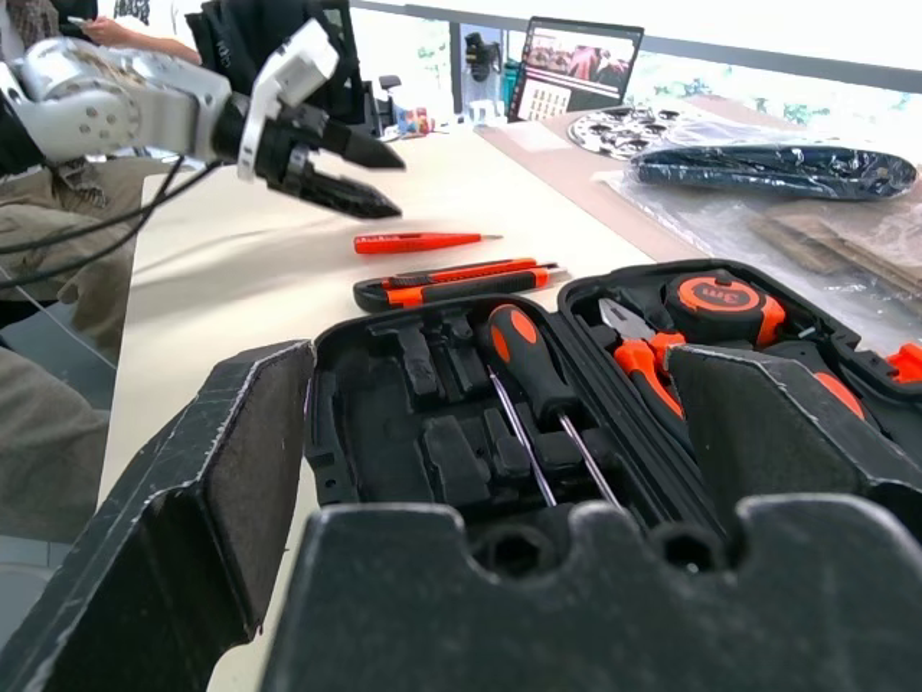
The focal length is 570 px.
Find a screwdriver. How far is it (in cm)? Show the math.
Position in the image: (516, 339)
Edge pixels: (539, 418), (575, 397)
Size in the image = √((575 − 539)² + (418 − 397)²) = 42 px
Physical size ≈ 2.1 cm
Distance = focal length × physical size / size in the image = 570 × 2.1 / 42 = 28.5 cm
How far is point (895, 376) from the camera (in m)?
0.283
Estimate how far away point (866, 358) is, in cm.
29.0
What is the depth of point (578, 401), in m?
0.279
